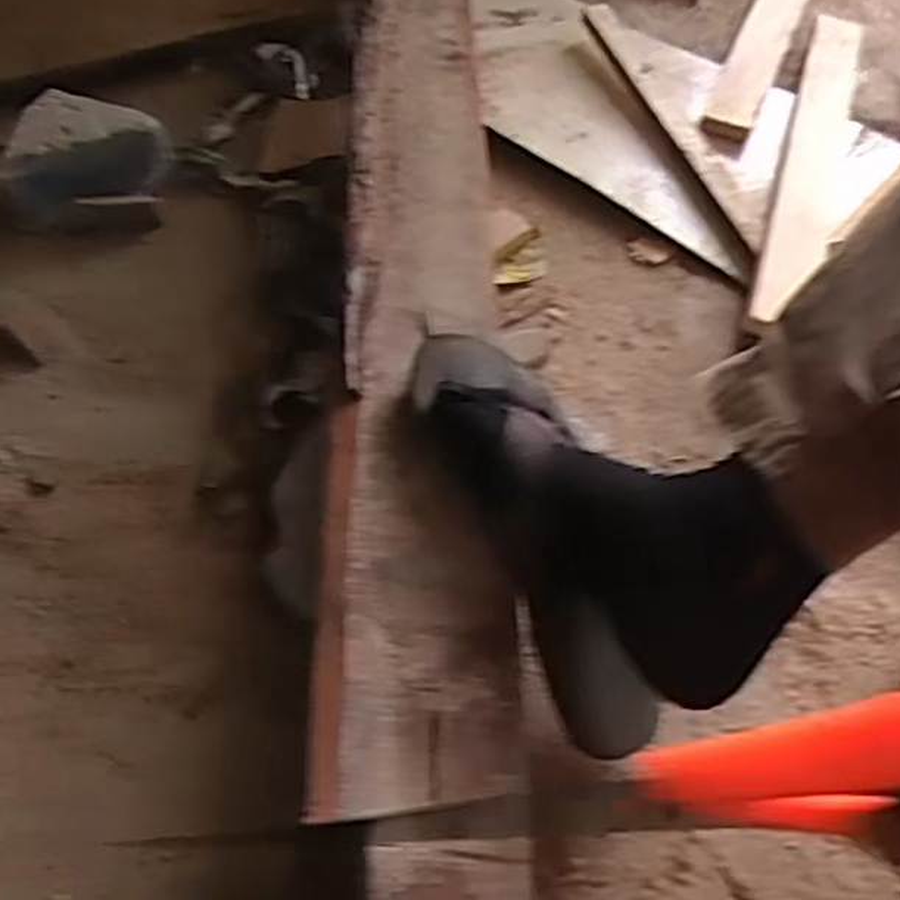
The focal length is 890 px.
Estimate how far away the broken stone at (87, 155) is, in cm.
84.1
